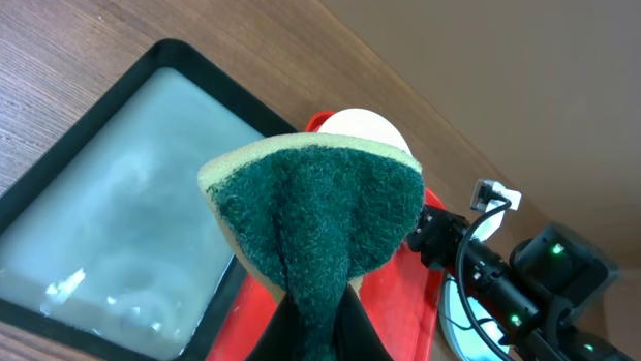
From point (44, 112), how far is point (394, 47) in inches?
19.10

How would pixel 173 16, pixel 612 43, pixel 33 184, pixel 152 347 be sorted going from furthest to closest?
pixel 612 43 → pixel 173 16 → pixel 152 347 → pixel 33 184

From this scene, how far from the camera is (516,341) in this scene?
337mm

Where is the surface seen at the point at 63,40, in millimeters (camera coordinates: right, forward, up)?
(-239, 311, 130)

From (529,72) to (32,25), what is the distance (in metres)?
0.635

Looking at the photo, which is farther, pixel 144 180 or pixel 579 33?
pixel 579 33

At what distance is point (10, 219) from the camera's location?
25.1cm

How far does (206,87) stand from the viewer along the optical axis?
37.0 centimetres

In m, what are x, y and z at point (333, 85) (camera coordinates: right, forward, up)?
(0.020, 0.504, 0.142)

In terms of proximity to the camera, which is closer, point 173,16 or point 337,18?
point 173,16

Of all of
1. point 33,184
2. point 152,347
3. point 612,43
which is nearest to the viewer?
point 33,184

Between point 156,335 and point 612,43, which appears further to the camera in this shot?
point 612,43

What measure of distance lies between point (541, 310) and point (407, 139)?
0.322m

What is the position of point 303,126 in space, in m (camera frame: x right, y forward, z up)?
(-0.023, 0.450, 0.072)

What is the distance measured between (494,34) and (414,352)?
1.550 feet

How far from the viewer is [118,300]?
28.1cm

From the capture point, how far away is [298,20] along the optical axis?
0.497 metres

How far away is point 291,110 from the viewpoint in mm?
444

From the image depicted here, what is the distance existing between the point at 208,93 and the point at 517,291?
0.399m

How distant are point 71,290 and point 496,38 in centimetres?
60.1

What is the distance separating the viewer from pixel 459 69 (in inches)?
22.13

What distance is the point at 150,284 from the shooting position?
0.297 metres

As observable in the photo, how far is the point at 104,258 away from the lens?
28.3 cm
